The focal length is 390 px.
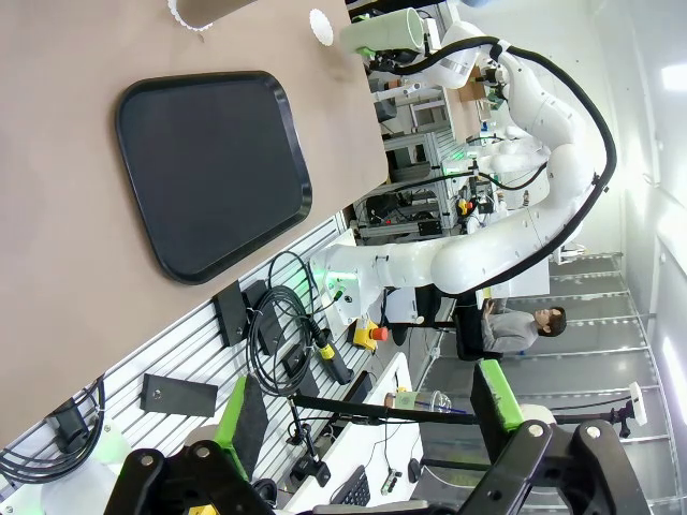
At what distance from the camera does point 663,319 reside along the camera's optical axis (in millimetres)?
3260

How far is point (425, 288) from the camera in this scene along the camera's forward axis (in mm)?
2314

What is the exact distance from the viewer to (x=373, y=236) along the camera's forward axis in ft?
8.973

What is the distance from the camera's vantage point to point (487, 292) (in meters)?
2.293

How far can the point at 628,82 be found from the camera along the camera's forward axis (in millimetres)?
3393

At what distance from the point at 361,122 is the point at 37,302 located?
0.804 meters

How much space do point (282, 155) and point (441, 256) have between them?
0.407 meters

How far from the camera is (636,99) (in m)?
3.362

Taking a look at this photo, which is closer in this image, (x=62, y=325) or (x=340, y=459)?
(x=62, y=325)

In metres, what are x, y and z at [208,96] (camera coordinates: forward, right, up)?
(0.497, -0.186, 0.232)

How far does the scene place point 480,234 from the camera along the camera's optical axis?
0.798 m

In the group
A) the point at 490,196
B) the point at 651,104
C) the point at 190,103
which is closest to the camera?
the point at 190,103

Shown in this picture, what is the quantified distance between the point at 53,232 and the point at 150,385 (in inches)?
12.43

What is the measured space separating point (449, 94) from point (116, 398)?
2165 mm

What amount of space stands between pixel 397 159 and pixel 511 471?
10.340ft

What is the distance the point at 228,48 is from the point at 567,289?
205.63 inches

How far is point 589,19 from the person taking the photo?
11.759 feet

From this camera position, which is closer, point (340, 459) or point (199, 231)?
point (199, 231)

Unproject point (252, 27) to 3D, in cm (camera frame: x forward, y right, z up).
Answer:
(58.1, -15.2, 40.4)

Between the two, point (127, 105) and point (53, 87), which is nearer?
point (53, 87)

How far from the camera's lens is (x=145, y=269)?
41.0 cm

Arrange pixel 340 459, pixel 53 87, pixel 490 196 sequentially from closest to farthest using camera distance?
pixel 53 87, pixel 340 459, pixel 490 196

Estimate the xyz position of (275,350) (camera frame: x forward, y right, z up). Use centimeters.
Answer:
(80.2, -13.8, -19.0)
